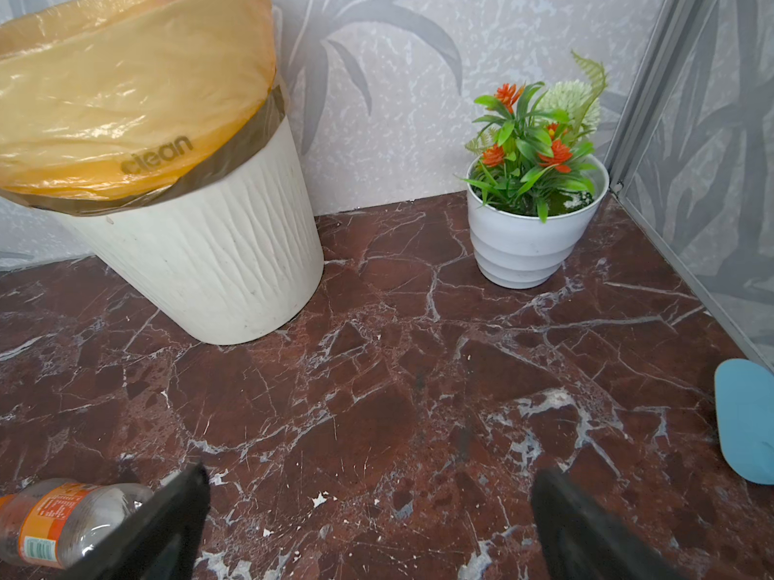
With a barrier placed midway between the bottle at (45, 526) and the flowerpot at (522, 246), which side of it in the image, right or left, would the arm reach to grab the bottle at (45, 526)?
left

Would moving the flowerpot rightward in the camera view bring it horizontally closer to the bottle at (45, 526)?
no

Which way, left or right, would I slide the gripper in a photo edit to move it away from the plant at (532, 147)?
left

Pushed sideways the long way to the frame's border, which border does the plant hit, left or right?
left

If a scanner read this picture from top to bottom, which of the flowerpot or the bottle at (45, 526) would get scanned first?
the flowerpot

